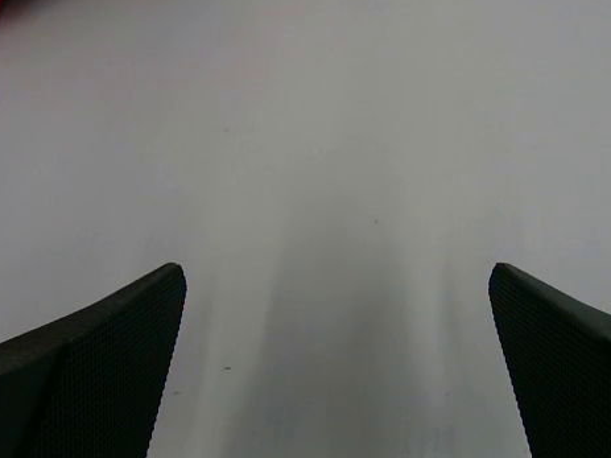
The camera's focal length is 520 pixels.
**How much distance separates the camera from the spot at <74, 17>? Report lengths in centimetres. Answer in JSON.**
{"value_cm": 29.5}

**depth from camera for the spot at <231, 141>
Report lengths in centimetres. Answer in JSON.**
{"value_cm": 24.5}

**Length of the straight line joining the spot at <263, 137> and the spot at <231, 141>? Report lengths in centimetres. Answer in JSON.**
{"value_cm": 1.5}

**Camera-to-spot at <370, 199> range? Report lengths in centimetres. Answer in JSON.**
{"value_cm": 22.2}

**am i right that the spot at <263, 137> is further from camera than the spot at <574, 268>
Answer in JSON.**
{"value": true}

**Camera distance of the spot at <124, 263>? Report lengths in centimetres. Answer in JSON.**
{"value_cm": 22.5}

